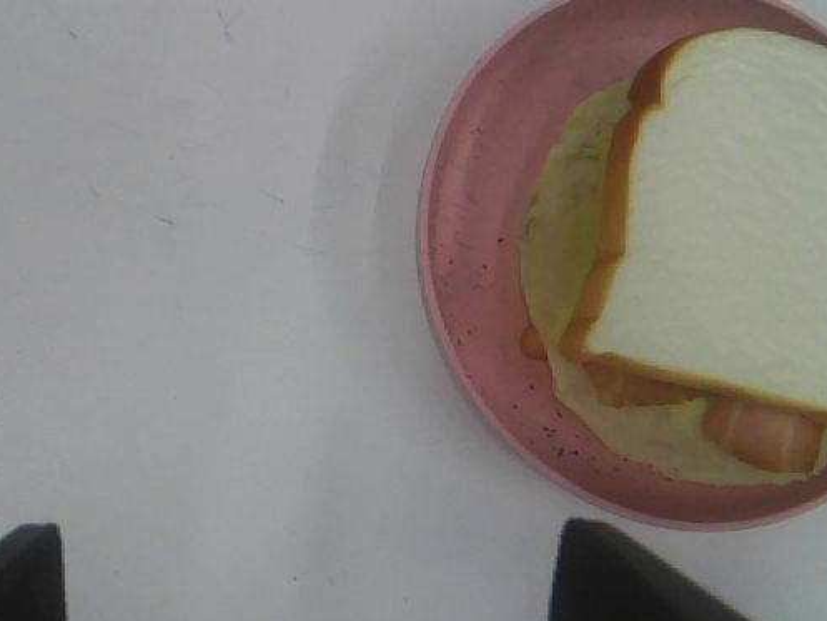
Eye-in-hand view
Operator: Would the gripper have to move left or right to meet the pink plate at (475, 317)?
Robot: right
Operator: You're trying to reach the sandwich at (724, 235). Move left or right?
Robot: right
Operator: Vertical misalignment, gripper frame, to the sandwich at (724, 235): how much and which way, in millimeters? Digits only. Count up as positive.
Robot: 12
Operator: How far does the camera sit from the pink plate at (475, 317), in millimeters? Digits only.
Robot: 322
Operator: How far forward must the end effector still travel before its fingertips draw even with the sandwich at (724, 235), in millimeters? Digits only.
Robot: 181
